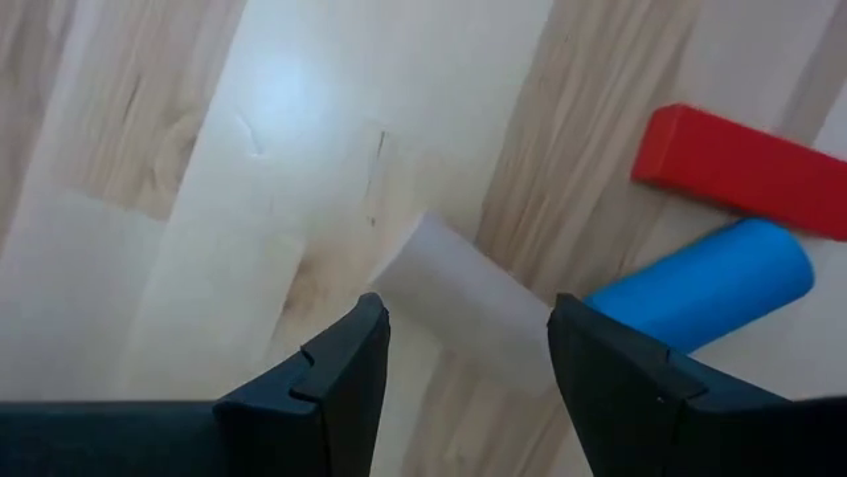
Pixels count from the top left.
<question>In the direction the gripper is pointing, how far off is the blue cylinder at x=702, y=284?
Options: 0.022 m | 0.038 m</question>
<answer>0.022 m</answer>
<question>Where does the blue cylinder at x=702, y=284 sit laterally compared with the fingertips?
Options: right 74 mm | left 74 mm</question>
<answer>right 74 mm</answer>
